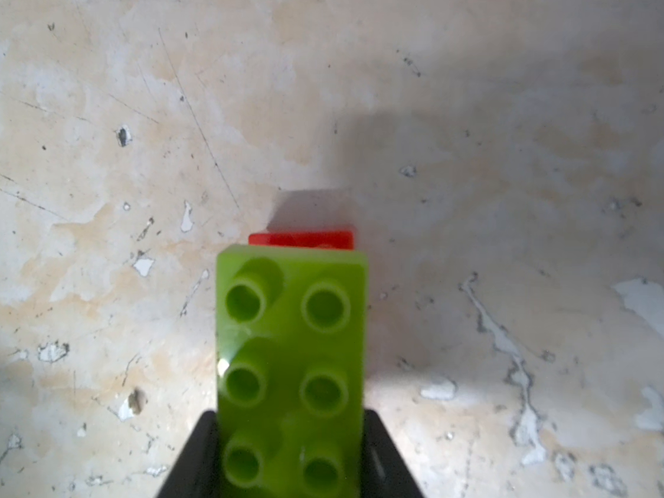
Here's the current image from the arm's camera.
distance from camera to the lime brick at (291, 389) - 8 centimetres
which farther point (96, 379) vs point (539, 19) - Point (96, 379)
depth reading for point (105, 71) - 13 centimetres
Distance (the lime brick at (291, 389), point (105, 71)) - 12 centimetres
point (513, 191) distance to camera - 12 centimetres
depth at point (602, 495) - 13 centimetres
